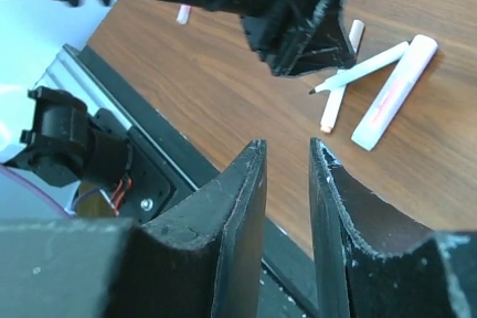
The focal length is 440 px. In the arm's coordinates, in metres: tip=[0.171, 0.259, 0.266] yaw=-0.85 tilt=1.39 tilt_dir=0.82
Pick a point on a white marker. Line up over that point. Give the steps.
White marker: pixel (409, 69)
Spot straight below the gripper: (439, 249)
Offset right in the image: about 0.001 m
Offset up in the image: about 0.154 m
Image right, in the arm's axes = (cos(yaw), sin(yaw)) = (cos(-0.85), sin(-0.85)) = (0.660, -0.751)
Image up, in the arm's axes = (-sin(yaw), cos(yaw)) = (0.751, 0.660)
Move = offset right * image right + offset up * image up = 0.001 * (0.660, -0.751) + 0.154 * (0.751, 0.660) = (0.116, 0.101) m
Goal = tip + move = (0.171, 0.259) + (0.116, 0.101) = (0.287, 0.360) m
Length of the move = sqrt(0.116^2 + 0.101^2) = 0.154 m
Lined up before the move (within 0.02 m)? 0.154 >= 0.02, so no
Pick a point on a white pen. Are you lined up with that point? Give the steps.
White pen: pixel (389, 56)
Spot straight below the gripper: (439, 249)
Offset right in the image: about -0.019 m
Offset up in the image: about 0.179 m
Image right, in the arm's axes = (cos(yaw), sin(yaw)) = (cos(-0.85), sin(-0.85)) = (0.660, -0.751)
Image up, in the arm's axes = (-sin(yaw), cos(yaw)) = (0.751, 0.660)
Move = offset right * image right + offset up * image up = -0.019 * (0.660, -0.751) + 0.179 * (0.751, 0.660) = (0.122, 0.132) m
Goal = tip + move = (0.171, 0.259) + (0.122, 0.132) = (0.293, 0.391) m
Length of the move = sqrt(0.122^2 + 0.132^2) = 0.180 m
Lined up (within 0.02 m)? 0.180 >= 0.02, so no
